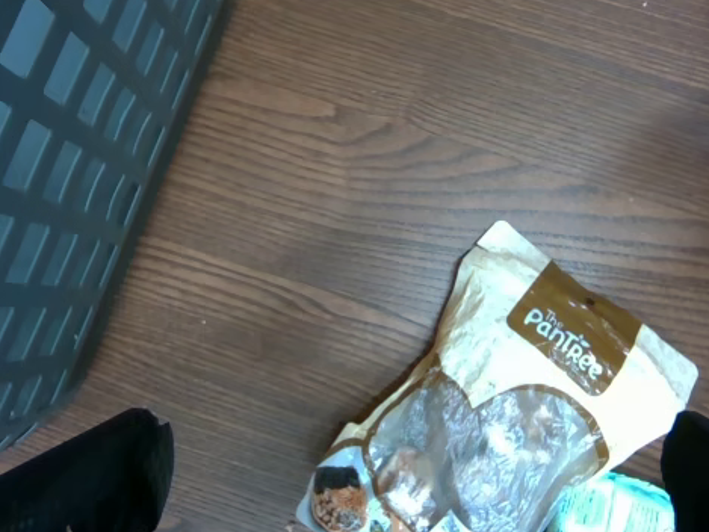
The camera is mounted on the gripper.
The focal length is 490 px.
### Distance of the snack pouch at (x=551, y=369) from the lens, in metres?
Estimated at 0.277 metres.

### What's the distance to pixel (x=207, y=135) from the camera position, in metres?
0.343 metres from the camera.

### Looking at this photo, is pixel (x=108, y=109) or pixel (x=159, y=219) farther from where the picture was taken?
Farther: pixel (x=159, y=219)

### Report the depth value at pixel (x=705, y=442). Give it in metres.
Pixel (x=705, y=442) sits about 0.076 metres away.

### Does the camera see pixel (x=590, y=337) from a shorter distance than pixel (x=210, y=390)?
Yes

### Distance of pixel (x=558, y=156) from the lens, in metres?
That's 0.326 metres.

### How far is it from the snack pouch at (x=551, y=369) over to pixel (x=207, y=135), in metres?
I'd say 0.269 metres.

